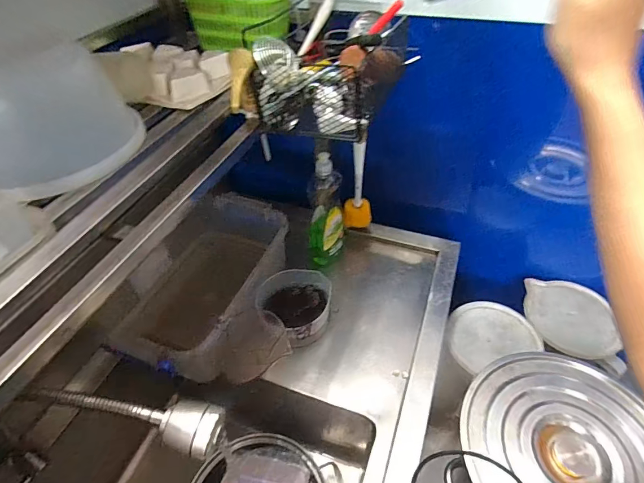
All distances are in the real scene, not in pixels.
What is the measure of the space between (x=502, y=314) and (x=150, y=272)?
0.783m

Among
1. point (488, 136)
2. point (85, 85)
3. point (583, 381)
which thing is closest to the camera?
point (85, 85)

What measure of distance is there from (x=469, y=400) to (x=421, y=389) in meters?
0.108

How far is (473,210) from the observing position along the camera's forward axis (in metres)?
1.063

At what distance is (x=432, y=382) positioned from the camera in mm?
681

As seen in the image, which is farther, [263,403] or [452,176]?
[452,176]

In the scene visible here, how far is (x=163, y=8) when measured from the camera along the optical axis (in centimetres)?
74.8

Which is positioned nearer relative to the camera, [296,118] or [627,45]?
[627,45]

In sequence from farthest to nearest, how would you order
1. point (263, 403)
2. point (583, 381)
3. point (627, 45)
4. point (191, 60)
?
point (263, 403) → point (583, 381) → point (191, 60) → point (627, 45)

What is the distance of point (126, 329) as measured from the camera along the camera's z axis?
79.6 cm

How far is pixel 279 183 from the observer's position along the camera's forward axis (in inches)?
36.63

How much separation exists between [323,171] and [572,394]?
60.3cm

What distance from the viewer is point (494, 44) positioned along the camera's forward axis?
86.3 centimetres

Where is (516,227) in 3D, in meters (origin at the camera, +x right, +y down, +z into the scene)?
(0.506, -0.036, 1.011)

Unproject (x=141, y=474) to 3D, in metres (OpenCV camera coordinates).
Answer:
(-0.397, 0.512, 0.865)

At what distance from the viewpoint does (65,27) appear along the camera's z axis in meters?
0.677

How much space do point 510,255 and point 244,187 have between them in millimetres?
708

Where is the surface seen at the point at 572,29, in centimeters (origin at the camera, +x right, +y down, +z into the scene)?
(18.7, -15.8, 29.1)

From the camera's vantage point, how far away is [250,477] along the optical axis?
773mm

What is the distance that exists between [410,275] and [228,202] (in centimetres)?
43.8

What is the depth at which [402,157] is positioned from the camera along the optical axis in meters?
1.086

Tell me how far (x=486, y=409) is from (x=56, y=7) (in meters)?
1.024

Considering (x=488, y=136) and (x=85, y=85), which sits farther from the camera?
(x=488, y=136)
